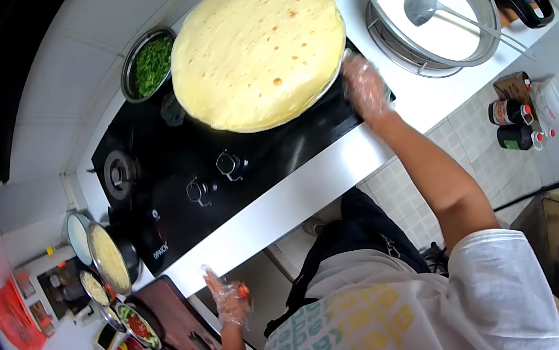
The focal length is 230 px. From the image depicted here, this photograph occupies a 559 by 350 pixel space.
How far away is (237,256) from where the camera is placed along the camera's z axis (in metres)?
0.491

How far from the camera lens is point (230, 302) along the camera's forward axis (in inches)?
17.65

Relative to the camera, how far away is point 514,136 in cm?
83.4

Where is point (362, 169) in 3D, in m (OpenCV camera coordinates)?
(0.155, -0.012, 0.412)

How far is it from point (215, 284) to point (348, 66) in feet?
1.735

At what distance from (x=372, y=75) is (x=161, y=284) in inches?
27.79

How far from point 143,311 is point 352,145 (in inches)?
31.11

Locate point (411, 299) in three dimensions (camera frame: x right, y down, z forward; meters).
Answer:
(0.107, 0.106, 0.149)

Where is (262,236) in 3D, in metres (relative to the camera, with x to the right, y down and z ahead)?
(-0.037, 0.126, 0.465)

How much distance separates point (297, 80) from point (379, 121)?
0.140m

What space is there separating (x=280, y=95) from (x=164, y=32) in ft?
1.265

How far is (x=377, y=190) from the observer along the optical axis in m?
1.144

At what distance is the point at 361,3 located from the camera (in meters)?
0.364

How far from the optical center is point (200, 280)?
20.66 inches

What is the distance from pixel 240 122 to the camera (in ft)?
1.103

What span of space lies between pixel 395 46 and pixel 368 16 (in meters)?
0.091

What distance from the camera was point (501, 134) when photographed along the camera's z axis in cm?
97.3

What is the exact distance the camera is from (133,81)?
0.469m
